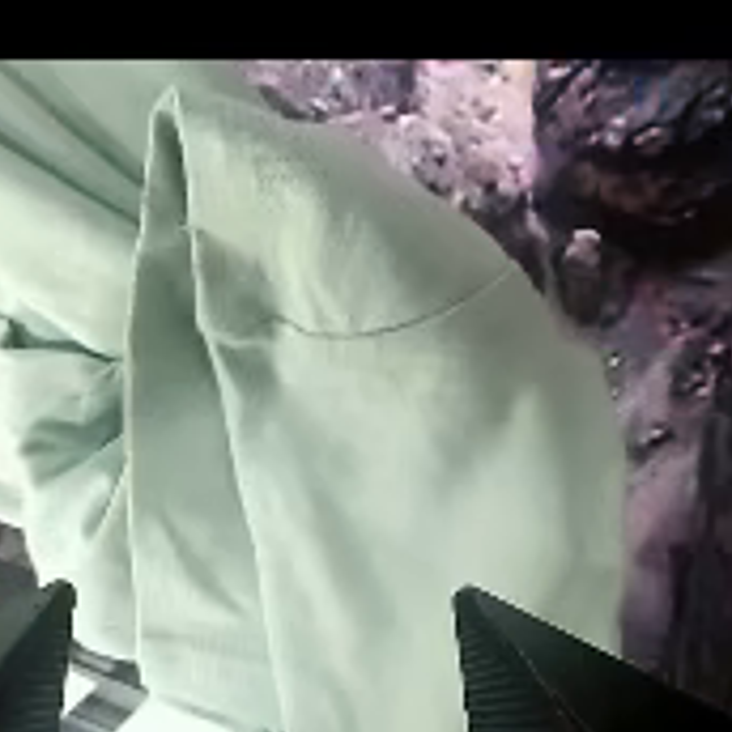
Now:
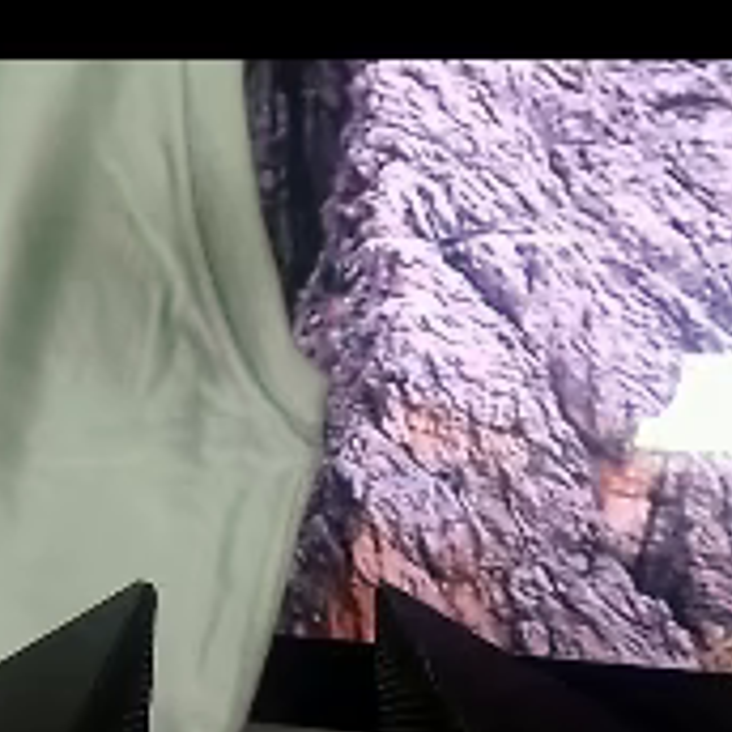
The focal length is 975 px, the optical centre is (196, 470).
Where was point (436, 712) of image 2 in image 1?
on the gripper
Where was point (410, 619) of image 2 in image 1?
on the gripper
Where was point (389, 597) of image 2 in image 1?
on the gripper
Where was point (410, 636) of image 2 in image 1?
on the gripper
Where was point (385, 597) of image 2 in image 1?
on the gripper
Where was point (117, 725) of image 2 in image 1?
on the gripper
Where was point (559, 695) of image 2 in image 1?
on the gripper
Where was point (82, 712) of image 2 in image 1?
on the gripper
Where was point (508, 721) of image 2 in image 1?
on the gripper
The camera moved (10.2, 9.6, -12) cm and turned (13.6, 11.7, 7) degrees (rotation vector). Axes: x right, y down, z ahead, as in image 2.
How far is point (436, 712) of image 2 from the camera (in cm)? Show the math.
Same point in image 1: it moves with the camera, so can't triangulate
Estimated depth ≈ 13.1 cm
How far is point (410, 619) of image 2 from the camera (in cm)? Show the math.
Same point in image 1: it moves with the camera, so can't triangulate
Estimated depth ≈ 14.7 cm
